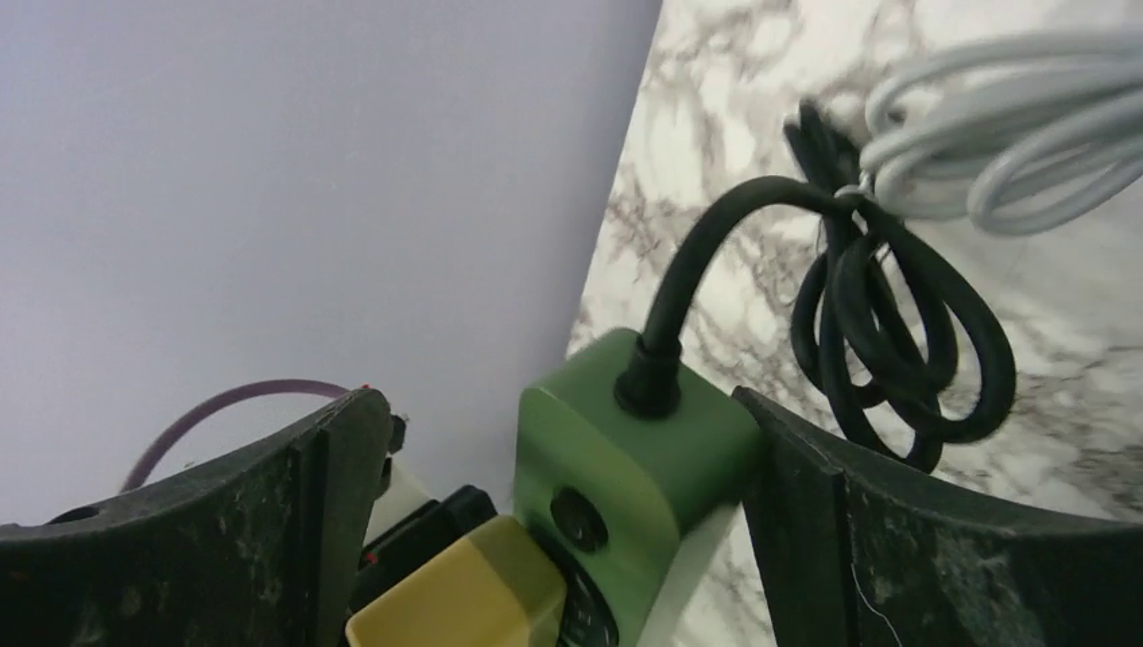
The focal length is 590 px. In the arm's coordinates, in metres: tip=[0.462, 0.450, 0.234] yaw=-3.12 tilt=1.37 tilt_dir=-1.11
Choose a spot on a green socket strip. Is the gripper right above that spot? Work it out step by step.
Green socket strip: pixel (628, 481)
Spot straight below the gripper: (1036, 417)
Error right in the image ≈ 0.039 m (measured in the arm's xy plane; from this camera angle, the point appears left of the landing spot)
Error up in the image ≈ -0.019 m
Image right, in the arm's axes = (cos(yaw), sin(yaw)) = (cos(-3.12), sin(-3.12)) = (-1.000, -0.022)
Image up, in the arm's axes = (-sin(yaw), cos(yaw)) = (0.022, -1.000)
Move = error right × image right + error up × image up = 0.039 × (-1.000, -0.022) + (-0.019) × (0.022, -1.000) = (-0.039, 0.018) m
Goal = tip + move = (0.462, 0.450) + (-0.039, 0.018) = (0.423, 0.468) m
Distance to move = √((-0.039)² + 0.018²) = 0.043 m
Lined up (within 0.02 m)? 0.043 ≥ 0.02, so no
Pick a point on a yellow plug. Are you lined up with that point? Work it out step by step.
Yellow plug: pixel (481, 596)
Spot straight below the gripper: (1036, 417)
Error right in the image ≈ -0.014 m
Error up in the image ≈ -0.048 m
Image right, in the arm's axes = (cos(yaw), sin(yaw)) = (cos(-3.12), sin(-3.12)) = (-1.000, -0.022)
Image up, in the arm's axes = (-sin(yaw), cos(yaw)) = (0.022, -1.000)
Move = error right × image right + error up × image up = -0.014 × (-1.000, -0.022) + (-0.048) × (0.022, -1.000) = (0.013, 0.048) m
Goal = tip + move = (0.462, 0.450) + (0.013, 0.048) = (0.475, 0.498) m
Distance to move = √(0.013² + 0.048²) = 0.050 m
Lined up (within 0.02 m)? 0.050 ≥ 0.02, so no
